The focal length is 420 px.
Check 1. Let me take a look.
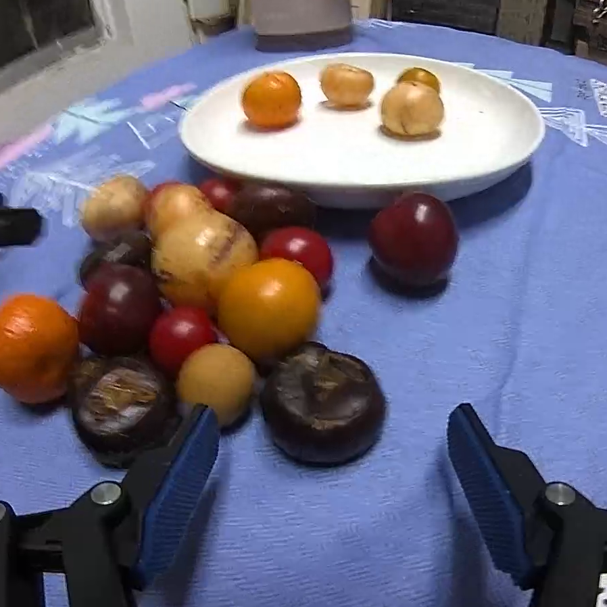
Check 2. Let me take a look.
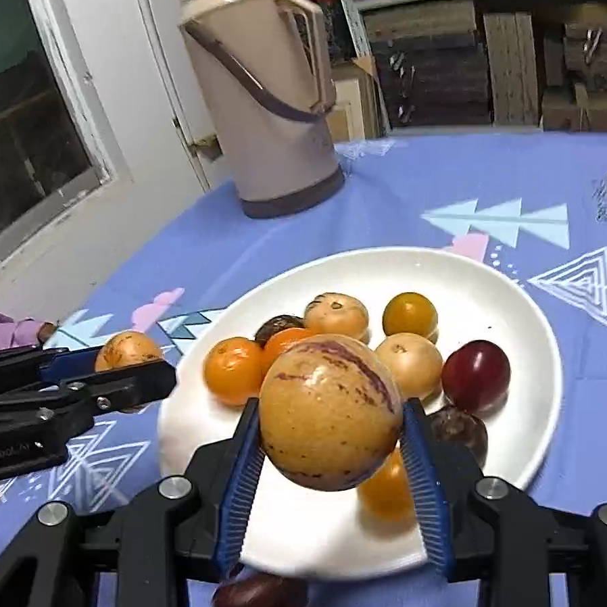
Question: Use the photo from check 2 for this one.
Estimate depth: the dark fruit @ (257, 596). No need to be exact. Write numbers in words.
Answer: Six inches.

